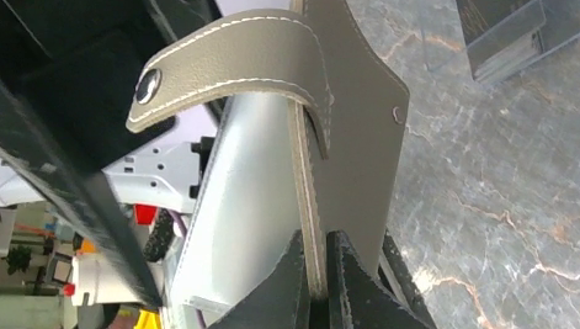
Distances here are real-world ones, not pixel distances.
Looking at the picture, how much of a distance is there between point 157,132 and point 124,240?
63 millimetres

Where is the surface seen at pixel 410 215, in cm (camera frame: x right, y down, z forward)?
(11.2, 4.7, 48.4)

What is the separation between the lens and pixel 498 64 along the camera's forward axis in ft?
1.28

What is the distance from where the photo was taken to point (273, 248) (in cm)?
15.1

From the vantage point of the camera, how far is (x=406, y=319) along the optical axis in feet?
0.28

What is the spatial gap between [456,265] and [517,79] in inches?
6.12

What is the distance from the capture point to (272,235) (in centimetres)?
15.3

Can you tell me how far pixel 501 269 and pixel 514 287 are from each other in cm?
1.7

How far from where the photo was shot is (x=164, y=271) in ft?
3.51

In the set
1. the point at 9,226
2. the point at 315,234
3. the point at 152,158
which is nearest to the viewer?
the point at 315,234

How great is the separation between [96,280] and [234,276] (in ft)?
3.11

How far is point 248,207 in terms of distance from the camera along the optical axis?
0.515 ft

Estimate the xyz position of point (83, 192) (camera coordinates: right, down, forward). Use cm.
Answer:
(-6.3, 0.9, 16.7)

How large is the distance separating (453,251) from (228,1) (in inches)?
20.12

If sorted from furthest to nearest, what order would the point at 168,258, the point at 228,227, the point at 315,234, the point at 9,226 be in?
the point at 168,258, the point at 9,226, the point at 228,227, the point at 315,234

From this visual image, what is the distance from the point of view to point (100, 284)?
1.02m

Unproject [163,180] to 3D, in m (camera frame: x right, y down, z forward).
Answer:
(-0.121, 0.016, 0.522)

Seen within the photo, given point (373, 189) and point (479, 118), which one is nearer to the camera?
point (373, 189)

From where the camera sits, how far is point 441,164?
458mm

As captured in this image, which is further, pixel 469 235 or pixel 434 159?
pixel 434 159

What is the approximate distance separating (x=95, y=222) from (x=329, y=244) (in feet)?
0.26

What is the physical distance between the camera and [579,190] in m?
0.34

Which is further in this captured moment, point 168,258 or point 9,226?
point 168,258
